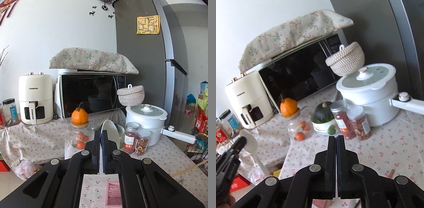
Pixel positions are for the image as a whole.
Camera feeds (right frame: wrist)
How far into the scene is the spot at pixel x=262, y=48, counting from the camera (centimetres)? It's about 57.6 cm away.
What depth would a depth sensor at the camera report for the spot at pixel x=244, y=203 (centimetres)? Close to 4.9 cm.
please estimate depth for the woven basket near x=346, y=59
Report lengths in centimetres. It's 53.4 cm away.
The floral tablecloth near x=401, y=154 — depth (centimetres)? About 35.6 cm.
